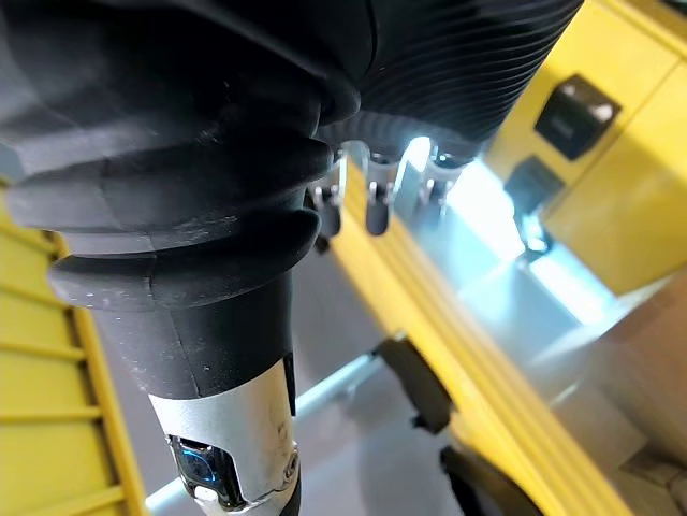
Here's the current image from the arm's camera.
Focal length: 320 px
The distance between the lens and point (229, 470) is 9 centimeters.
The estimated depth of point (288, 457) from the camera is 10 centimeters.
Measured from the camera, point (191, 366) is 7 centimeters away.
The distance between the lens and point (574, 72) is 52 centimeters.
Taking depth into account, point (236, 23) and point (288, 457) are 11 centimeters apart.
The camera sees point (236, 23) at a depth of 4 centimeters.
